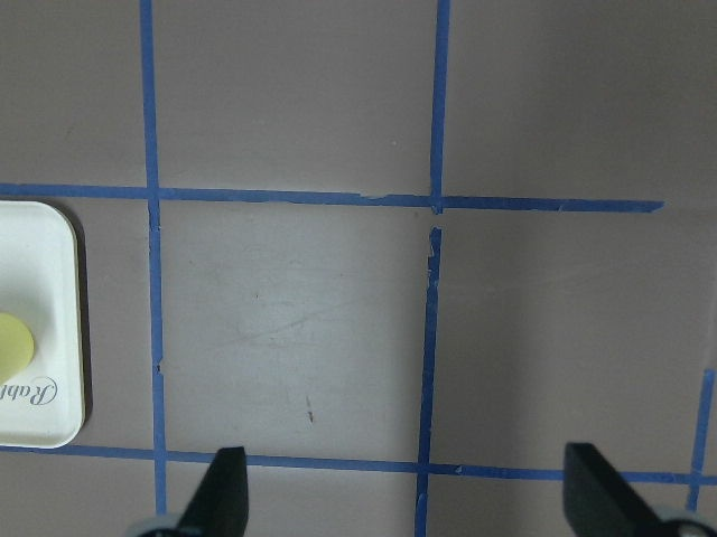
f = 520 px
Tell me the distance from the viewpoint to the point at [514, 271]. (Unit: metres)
0.442 m
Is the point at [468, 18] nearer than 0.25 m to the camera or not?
no
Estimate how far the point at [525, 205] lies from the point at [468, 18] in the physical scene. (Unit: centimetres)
15.7 cm
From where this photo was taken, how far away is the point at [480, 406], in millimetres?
461 mm
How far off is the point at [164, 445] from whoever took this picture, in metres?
0.480 m
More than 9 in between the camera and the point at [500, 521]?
yes
